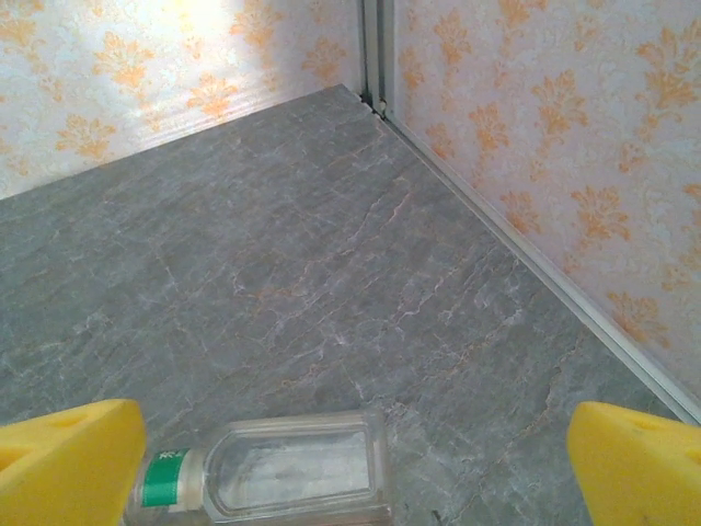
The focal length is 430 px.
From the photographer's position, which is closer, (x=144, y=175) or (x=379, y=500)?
(x=379, y=500)

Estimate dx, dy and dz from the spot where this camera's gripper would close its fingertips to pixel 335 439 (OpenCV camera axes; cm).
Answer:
(-1.1, 6.2, 13.7)

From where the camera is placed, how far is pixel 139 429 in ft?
0.303

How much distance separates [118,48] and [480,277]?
407 millimetres

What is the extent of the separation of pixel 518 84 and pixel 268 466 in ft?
1.146

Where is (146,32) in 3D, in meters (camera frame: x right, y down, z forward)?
(-0.206, -0.224, 0.418)

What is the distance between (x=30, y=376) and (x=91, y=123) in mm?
267

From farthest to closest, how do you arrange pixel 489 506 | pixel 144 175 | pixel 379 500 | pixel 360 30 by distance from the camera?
pixel 360 30 > pixel 144 175 > pixel 489 506 > pixel 379 500

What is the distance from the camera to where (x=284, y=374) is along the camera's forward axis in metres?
0.314

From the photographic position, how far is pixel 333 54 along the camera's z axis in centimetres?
52.8

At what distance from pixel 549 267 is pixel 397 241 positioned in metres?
0.130

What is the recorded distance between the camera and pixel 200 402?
0.997ft

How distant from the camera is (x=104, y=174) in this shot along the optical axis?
0.471 m

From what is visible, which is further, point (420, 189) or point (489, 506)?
point (420, 189)

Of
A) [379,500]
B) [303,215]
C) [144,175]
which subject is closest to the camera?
[379,500]

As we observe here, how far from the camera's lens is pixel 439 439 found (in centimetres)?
27.9

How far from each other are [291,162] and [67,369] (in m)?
0.279

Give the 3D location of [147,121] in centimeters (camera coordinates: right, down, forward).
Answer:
(-23.3, -15.5, 47.6)

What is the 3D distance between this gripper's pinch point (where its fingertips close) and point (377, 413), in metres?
0.211

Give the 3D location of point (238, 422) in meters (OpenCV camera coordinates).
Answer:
(-0.066, 0.092, 0.240)

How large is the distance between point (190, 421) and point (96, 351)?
10.5 centimetres

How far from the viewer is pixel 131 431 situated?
8.9cm

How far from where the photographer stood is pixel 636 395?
287 millimetres

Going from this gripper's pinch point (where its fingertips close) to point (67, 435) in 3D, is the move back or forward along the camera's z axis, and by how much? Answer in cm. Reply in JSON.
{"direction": "back", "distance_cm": 2.2}

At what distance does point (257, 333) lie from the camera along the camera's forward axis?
33.5 cm

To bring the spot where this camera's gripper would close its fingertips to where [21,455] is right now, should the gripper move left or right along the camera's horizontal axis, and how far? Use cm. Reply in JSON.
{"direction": "left", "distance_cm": 5.3}

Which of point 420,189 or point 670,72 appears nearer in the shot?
point 670,72
